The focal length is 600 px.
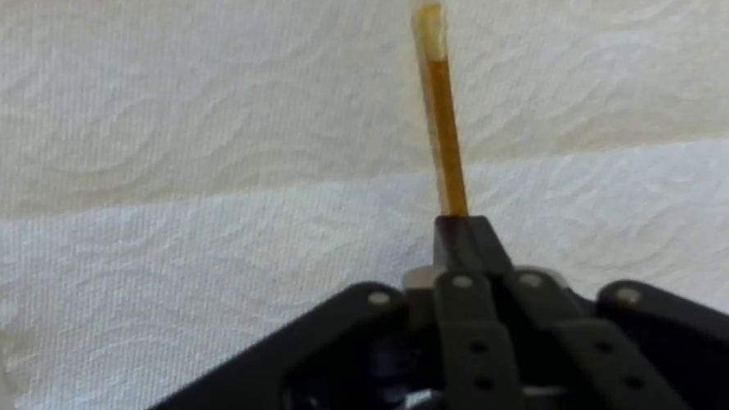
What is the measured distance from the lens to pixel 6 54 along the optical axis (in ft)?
0.53

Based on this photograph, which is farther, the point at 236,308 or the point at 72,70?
the point at 236,308

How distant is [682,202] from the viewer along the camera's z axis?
188 mm

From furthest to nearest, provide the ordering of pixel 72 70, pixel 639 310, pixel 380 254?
pixel 380 254
pixel 72 70
pixel 639 310

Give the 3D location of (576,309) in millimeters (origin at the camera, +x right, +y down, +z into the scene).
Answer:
(41, 20, 118)

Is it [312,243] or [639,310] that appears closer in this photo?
[639,310]

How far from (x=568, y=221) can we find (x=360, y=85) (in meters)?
0.08

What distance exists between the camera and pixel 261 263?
0.611ft

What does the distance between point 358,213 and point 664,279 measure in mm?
102

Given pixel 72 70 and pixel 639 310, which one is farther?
pixel 72 70

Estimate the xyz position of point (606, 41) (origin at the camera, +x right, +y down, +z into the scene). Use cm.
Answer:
(6.9, -4.7, 17.1)

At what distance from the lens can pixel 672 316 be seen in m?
0.12

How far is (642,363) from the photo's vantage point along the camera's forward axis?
9.6cm

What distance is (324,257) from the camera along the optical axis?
187mm

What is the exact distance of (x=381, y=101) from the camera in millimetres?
172

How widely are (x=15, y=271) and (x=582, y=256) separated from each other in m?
0.18

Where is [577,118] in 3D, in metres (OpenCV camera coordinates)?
(0.063, -0.026, 0.178)

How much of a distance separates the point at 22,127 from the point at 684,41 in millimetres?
191

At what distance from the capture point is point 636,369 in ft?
0.31

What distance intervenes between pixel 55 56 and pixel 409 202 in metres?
0.11

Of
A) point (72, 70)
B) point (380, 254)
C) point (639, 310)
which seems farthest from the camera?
point (380, 254)

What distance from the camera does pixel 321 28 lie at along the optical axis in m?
0.17

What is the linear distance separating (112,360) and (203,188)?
2.63 inches
